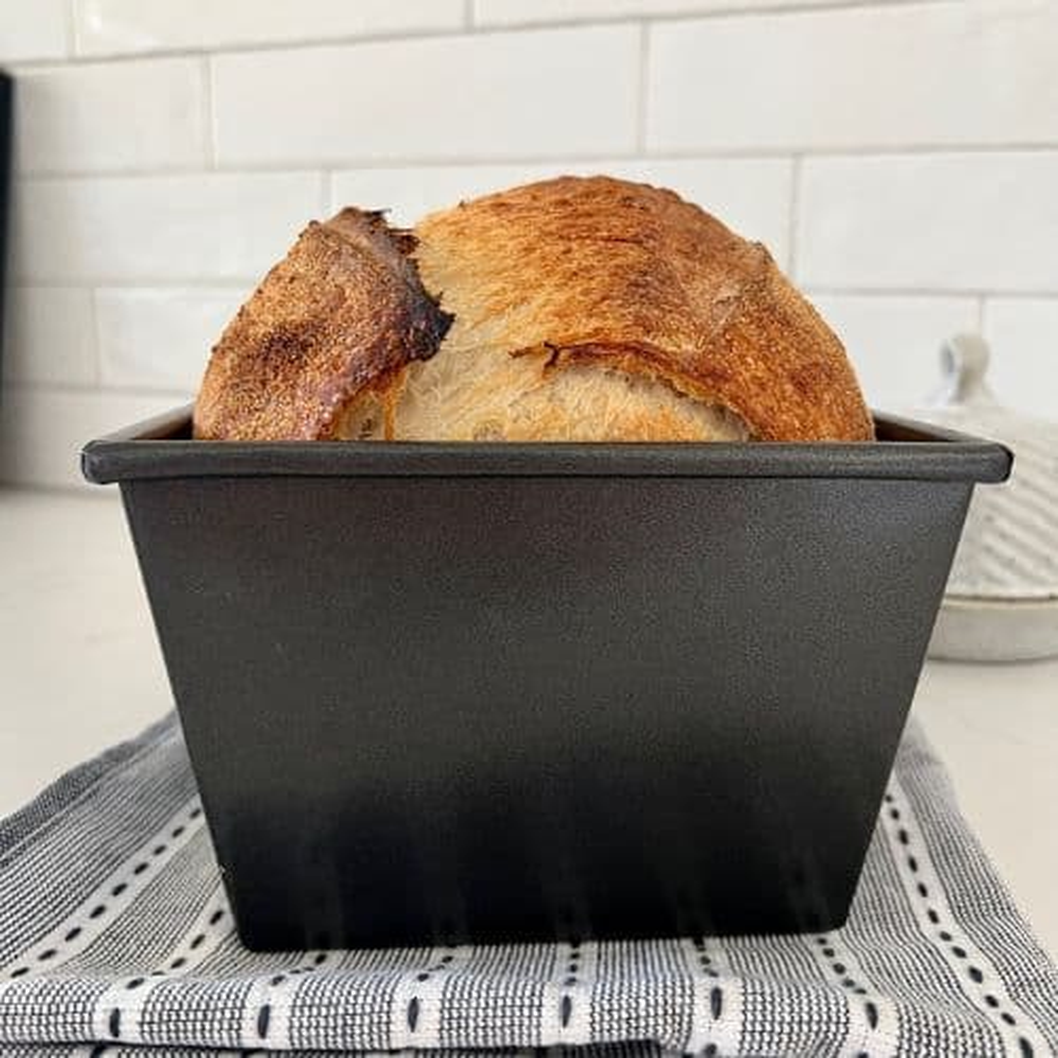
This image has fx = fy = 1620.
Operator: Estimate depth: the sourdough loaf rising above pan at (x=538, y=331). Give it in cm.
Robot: Roughly 25.6 cm
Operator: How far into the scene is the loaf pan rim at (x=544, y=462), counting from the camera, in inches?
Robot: Roughly 9.1 in
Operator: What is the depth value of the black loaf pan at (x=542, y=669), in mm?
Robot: Roughly 244 mm
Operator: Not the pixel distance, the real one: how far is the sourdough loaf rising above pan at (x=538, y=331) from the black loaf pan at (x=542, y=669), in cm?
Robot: Roughly 5.4 cm
